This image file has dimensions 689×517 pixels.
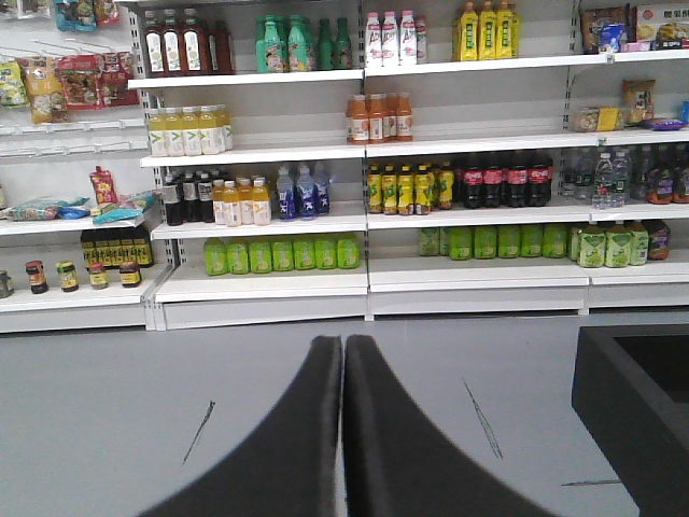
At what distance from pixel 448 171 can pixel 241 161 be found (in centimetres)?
84.0

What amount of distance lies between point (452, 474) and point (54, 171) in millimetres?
2704

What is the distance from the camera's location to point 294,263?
2351 millimetres

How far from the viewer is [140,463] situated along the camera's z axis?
1475mm

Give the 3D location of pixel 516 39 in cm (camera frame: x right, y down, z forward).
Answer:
(66.5, -77.0, 203.7)

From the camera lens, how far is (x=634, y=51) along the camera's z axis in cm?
201.9

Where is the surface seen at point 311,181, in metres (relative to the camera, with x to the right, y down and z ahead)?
(-0.121, -0.247, 2.180)

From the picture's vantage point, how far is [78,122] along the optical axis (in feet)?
7.614

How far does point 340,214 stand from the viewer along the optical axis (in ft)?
7.491

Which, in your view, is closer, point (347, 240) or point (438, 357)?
point (438, 357)

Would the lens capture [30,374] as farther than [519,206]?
No

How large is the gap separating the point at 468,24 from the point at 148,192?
1.534m

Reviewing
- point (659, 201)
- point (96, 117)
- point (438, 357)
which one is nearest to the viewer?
point (438, 357)

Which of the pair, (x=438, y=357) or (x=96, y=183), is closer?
(x=438, y=357)

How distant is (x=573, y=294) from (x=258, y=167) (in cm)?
140.5

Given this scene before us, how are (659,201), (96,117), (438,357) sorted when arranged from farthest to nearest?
1. (96,117)
2. (659,201)
3. (438,357)

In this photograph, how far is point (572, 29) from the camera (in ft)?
7.216

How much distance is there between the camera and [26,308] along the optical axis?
219.2 centimetres

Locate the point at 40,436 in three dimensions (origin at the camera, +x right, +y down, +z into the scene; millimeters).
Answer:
(-896, 582, 1607)

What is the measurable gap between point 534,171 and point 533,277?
0.427 meters

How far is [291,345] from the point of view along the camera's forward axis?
2.062 meters

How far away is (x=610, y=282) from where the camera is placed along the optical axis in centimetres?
212.5

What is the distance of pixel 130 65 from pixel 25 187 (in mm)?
761
